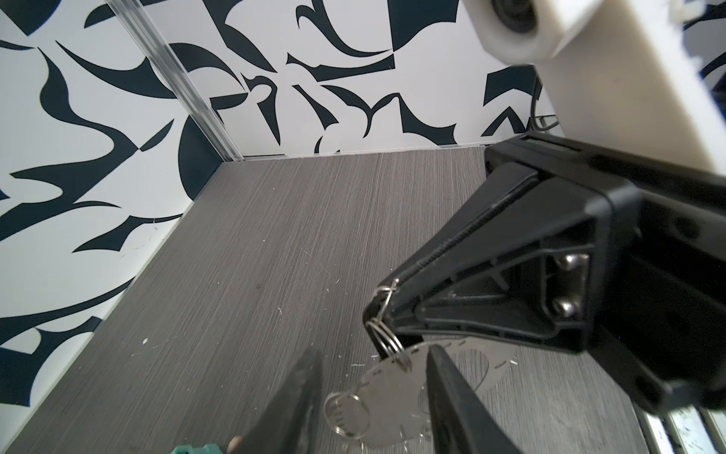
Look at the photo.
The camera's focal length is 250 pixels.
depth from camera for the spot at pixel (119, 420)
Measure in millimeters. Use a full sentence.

The depth of the spot at pixel (119, 420) is 316 millimeters.

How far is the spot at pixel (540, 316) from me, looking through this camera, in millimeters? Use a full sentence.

Relative to the camera, the spot at pixel (540, 316) sits at a depth of 104 millimeters.

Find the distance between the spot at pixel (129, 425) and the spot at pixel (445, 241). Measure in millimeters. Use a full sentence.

The real-world distance between the spot at pixel (129, 425) and the spot at pixel (445, 241) is approximately 451 millimeters.

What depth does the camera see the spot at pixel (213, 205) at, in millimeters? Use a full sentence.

The distance from the camera to the spot at pixel (213, 205) comes out to 551 millimeters.

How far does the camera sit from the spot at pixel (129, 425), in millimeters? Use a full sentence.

From the viewpoint of this photo, the spot at pixel (129, 425) is 310 millimeters away.

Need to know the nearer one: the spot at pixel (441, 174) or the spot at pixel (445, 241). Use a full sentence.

Between the spot at pixel (441, 174) and the spot at pixel (445, 241), the one more in the foreground is the spot at pixel (445, 241).

